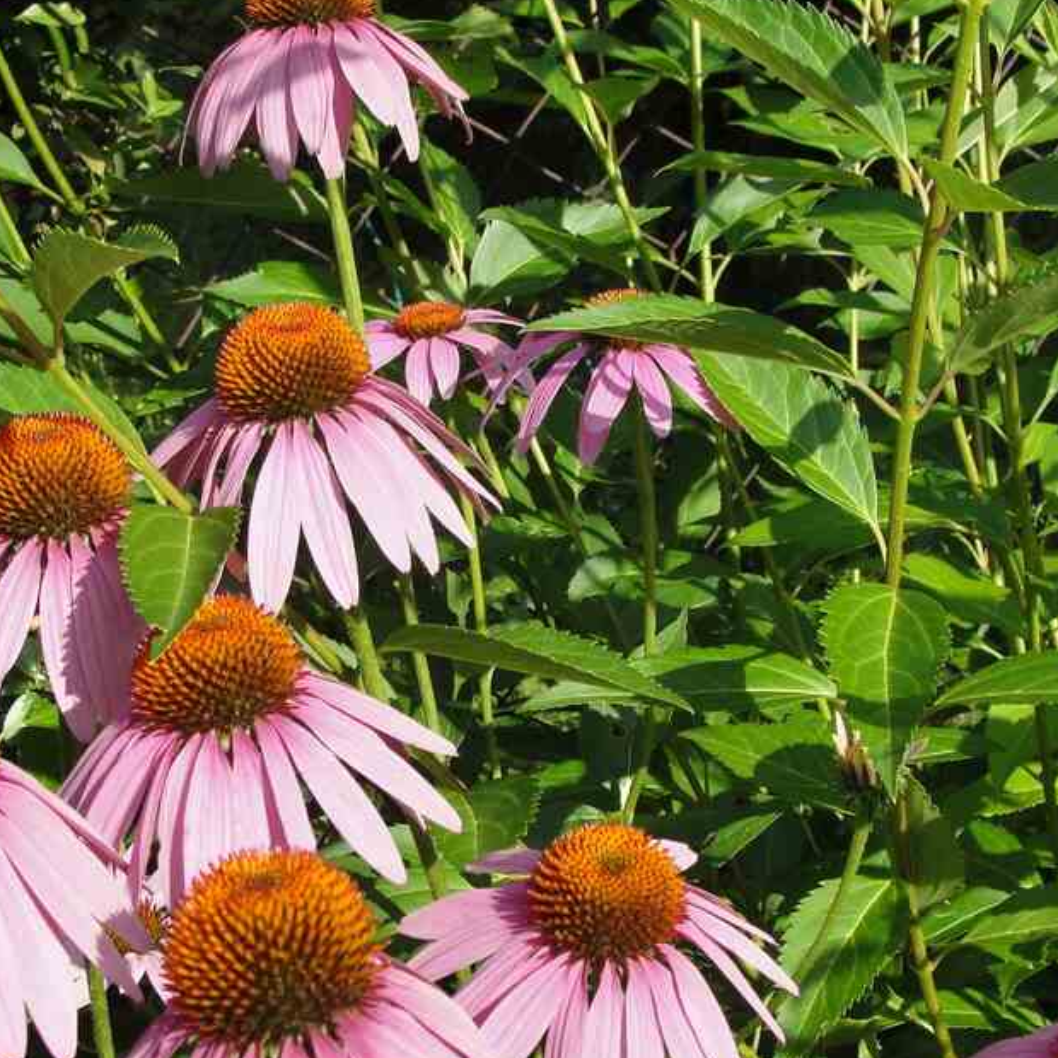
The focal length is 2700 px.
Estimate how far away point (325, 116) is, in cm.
63.8
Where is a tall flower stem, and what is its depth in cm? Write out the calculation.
Position in the image: (343, 251)
Edge pixels: (331, 178), (357, 330)
Apparent size = sqrt((357 - 331)**2 + (330 - 178)**2) = 154 px
Real size ~ 3.6 cm
Distance from the camera = focal length * real size / apparent size = 2700 * 3.6 / 154 = 63.1 cm
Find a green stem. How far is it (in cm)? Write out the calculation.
Position in the image: (647, 534)
Edge pixels: (642, 425), (651, 654)
Apparent size = sqrt((651 - 642)**2 + (654 - 425)**2) = 229 px
Real size ~ 5.5 cm
Distance from the camera = focal length * real size / apparent size = 2700 * 5.5 / 229 = 64.8 cm
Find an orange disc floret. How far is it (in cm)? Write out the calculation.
Position in the image: (270, 947)
Edge pixels: (171, 990), (367, 906)
Apparent size = sqrt((367 - 171)**2 + (990 - 906)**2) = 213 px
Real size ~ 3.7 cm
Distance from the camera = focal length * real size / apparent size = 2700 * 3.7 / 213 = 46.9 cm
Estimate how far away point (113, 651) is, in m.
0.542
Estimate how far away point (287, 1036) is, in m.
0.463
